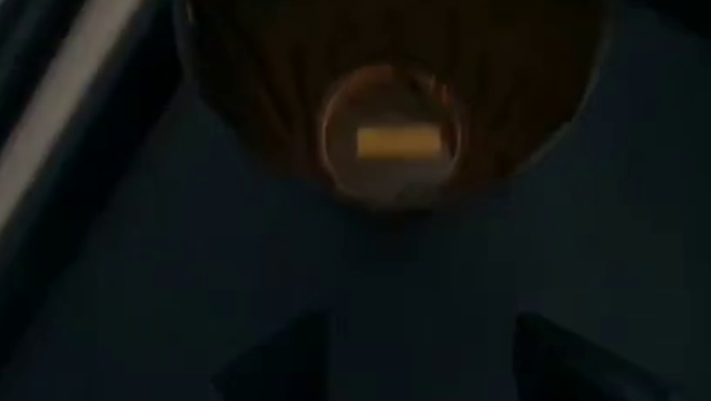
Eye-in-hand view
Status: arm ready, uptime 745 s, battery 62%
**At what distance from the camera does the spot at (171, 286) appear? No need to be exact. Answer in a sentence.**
From the look of it, the spot at (171, 286) is 21 cm from the camera.

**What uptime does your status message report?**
The reported uptime is 745 s.

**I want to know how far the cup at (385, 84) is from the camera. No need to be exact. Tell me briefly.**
The cup at (385, 84) sits 20 cm from the camera.

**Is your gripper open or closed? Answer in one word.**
Open

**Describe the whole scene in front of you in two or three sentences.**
The view is very dark, with a round, brownish container at the top that has a small yellow rectangular block inside it. The container sits on a dark bluish surface, and a pale diagonal strip runs along the left side. Two dark gripper fingers show at the bottom edge.

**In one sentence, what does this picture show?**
It shows a dim view from above of a round brownish container holding a yellow rectangular object, with your gripper fingers below it.

